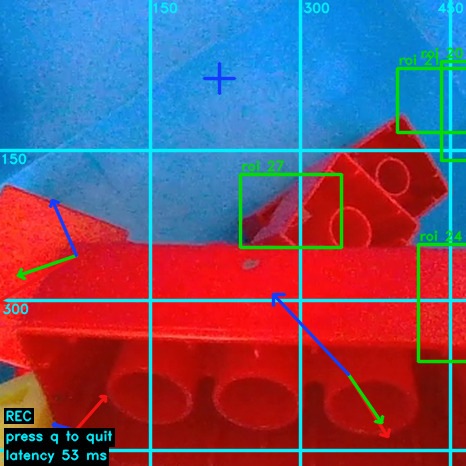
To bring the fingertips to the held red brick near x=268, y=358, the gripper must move 0.000 m right, 0.025 m up and 0.018 m back.
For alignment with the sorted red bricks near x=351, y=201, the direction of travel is right.
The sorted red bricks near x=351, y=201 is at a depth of 0.162 m.
